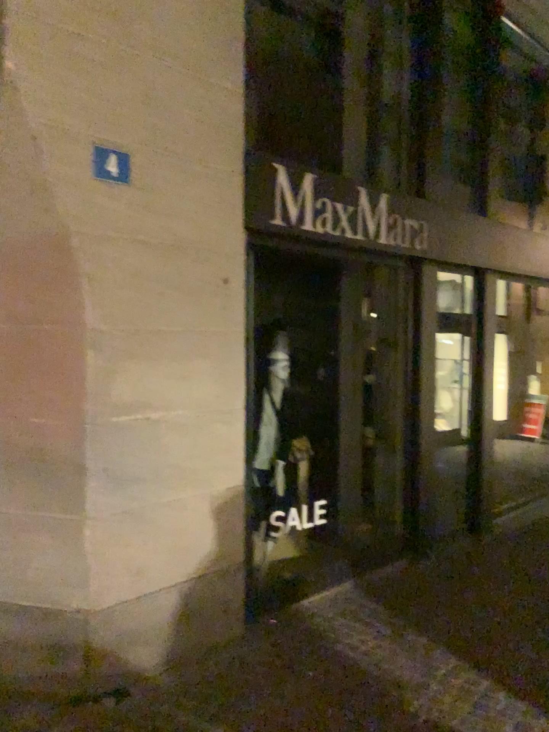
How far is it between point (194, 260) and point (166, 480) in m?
1.17

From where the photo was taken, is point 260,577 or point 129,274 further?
point 260,577

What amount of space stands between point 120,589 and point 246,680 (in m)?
0.78

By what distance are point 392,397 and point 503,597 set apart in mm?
1659

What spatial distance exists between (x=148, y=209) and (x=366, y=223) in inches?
73.7

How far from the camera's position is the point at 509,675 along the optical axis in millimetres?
3258

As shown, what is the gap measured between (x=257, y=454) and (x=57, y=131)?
283cm

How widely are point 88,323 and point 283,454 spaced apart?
2.48 m

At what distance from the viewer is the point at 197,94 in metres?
3.25

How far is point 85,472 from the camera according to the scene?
2865 mm

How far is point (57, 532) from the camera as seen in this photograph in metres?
2.92

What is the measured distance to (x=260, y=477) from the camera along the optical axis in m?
4.57

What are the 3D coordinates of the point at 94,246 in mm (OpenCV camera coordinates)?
(-835, -523, 2855)

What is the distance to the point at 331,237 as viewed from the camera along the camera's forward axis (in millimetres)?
4168

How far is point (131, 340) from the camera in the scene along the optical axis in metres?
3.00

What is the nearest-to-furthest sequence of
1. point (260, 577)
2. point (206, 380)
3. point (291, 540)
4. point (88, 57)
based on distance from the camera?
point (88, 57) → point (206, 380) → point (260, 577) → point (291, 540)

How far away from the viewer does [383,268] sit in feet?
16.1

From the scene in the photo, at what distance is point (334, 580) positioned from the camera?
14.4 ft

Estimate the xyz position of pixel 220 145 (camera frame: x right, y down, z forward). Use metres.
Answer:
(-0.29, -1.17, 3.38)

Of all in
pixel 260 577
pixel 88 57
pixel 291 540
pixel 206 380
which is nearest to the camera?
pixel 88 57

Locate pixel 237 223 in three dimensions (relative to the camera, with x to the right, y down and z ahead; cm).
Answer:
(-20, -77, 348)

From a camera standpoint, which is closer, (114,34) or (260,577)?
(114,34)

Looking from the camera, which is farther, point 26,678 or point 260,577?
point 260,577
